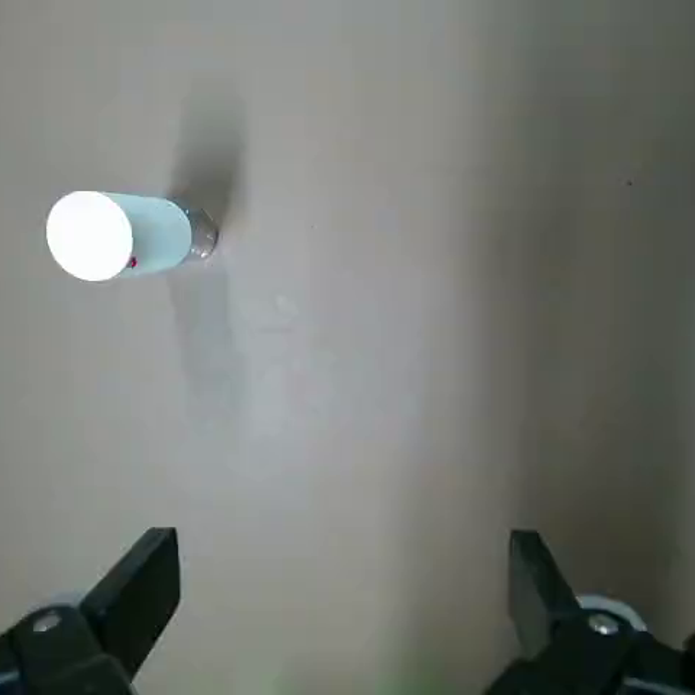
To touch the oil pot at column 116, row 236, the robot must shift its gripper 16.9 cm left, 10.1 cm up and 22.8 cm forward.
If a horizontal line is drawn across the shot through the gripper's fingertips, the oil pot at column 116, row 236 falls above it.
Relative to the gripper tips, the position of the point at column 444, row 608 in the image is lower.
